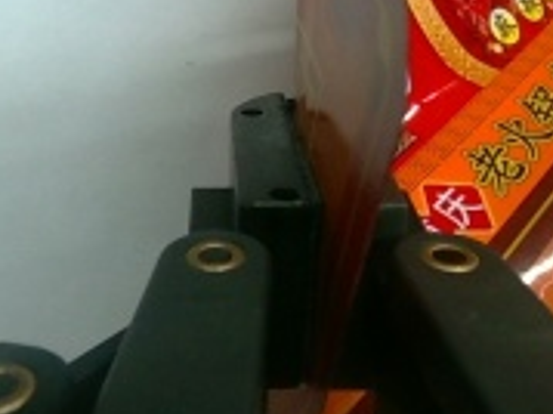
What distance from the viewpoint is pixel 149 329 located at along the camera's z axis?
0.214 feet

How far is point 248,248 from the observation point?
0.258 feet

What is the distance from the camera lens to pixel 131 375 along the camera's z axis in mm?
59

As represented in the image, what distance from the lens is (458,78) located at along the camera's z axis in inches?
4.83

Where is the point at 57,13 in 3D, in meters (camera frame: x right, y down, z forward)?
(-0.041, -0.036, 0.122)

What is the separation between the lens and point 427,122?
0.115 m

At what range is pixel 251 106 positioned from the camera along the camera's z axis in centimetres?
12.2

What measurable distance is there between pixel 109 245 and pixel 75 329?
0.014 m

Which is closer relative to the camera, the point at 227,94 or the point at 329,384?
the point at 329,384

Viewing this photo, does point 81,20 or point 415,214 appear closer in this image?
point 415,214

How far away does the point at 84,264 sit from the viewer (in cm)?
10.4

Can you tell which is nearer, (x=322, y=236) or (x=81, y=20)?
(x=322, y=236)

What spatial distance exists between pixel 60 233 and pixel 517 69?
3.49 inches

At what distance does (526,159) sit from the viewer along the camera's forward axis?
11.4 cm

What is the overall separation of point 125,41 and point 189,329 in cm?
7.5

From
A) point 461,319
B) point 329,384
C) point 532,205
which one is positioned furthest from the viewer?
point 532,205

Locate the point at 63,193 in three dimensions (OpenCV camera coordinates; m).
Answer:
(-0.035, -0.002, 0.107)

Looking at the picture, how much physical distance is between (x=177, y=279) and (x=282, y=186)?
0.021 m

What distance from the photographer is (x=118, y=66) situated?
121 mm

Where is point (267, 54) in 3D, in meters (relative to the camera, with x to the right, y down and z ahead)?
(-0.002, -0.031, 0.134)

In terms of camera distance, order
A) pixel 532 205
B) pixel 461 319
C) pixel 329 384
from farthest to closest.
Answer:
pixel 532 205 > pixel 329 384 > pixel 461 319

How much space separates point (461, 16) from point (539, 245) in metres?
0.049
